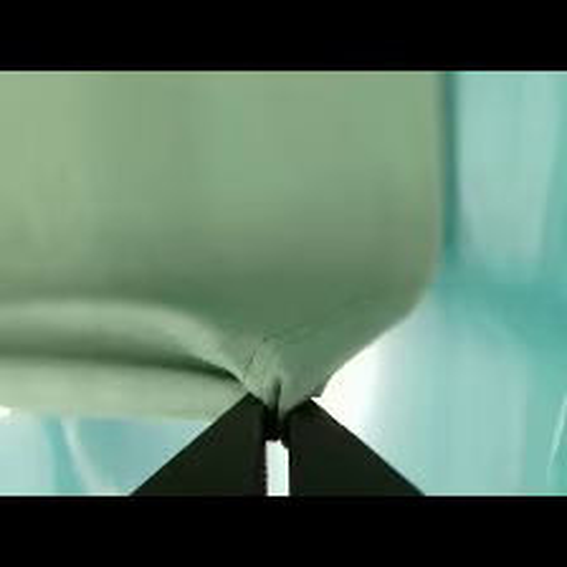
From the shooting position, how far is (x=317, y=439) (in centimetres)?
12.7

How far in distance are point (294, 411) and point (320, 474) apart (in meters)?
0.034

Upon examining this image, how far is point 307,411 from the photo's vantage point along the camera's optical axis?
0.145 m

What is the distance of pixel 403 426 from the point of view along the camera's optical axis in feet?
0.993

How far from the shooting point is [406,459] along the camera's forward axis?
0.306 metres

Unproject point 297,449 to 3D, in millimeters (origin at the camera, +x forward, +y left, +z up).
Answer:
(132, -12, -31)

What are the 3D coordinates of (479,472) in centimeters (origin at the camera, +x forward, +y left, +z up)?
(29.0, -11.7, -7.9)

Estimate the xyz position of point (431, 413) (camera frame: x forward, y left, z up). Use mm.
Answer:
(295, -94, -50)

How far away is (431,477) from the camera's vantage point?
11.92 inches

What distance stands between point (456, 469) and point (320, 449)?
0.663 ft

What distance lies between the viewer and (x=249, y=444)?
127 mm

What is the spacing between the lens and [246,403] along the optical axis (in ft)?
0.493

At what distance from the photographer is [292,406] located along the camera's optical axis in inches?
5.86

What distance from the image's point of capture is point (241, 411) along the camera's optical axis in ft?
0.477
